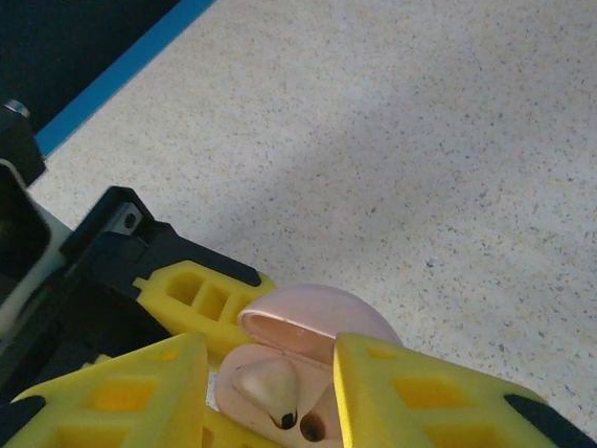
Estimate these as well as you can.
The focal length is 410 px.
fingers to the pale-pink charging case at [296, 321] how far
Use a full sentence.
The gap between the jaw tips and the pale-pink charging case at [296, 321] is about 0.4in.
Tell the distance of the fingers tips to the earbud at [268, 382]. Use a full sentence.
The distance separating the earbud at [268, 382] from the fingertips is 0.6in.
